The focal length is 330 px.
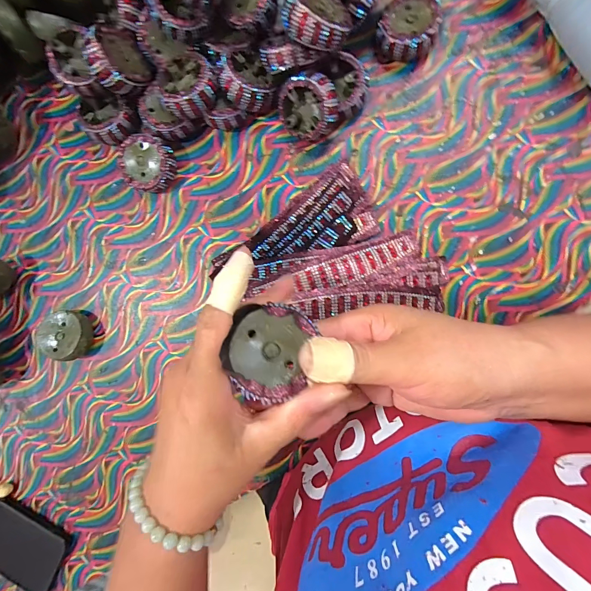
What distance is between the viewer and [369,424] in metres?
0.278

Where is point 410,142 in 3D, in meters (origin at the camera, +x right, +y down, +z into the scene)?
(0.109, -0.144, 0.315)

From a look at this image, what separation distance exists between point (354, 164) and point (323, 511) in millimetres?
296

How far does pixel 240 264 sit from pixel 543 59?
1.115ft

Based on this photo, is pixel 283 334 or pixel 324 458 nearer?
pixel 283 334

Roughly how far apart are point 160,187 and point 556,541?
0.379 metres

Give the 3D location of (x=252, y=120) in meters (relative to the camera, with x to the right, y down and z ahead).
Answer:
(-0.044, -0.177, 0.336)

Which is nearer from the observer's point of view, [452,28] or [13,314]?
[452,28]

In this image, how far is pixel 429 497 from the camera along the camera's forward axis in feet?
0.654

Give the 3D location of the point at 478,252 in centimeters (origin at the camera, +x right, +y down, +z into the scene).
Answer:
(17.0, -4.0, 30.9)

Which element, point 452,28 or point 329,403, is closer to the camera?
point 329,403

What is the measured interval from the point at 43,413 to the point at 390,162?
0.452 meters

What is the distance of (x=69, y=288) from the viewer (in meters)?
0.363

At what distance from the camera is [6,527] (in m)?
0.369

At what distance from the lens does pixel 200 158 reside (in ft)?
1.122

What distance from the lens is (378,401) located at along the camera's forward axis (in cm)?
22.9

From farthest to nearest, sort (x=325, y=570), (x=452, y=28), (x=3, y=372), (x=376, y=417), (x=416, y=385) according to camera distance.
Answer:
(x=3, y=372)
(x=452, y=28)
(x=376, y=417)
(x=325, y=570)
(x=416, y=385)

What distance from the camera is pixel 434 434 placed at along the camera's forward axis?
9.50 inches

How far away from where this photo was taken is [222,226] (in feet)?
1.120

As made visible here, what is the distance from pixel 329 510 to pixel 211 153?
1.093ft

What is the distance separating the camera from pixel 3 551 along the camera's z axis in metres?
0.374

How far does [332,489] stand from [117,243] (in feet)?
1.029

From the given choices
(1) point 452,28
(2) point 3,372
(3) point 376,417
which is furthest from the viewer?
(2) point 3,372
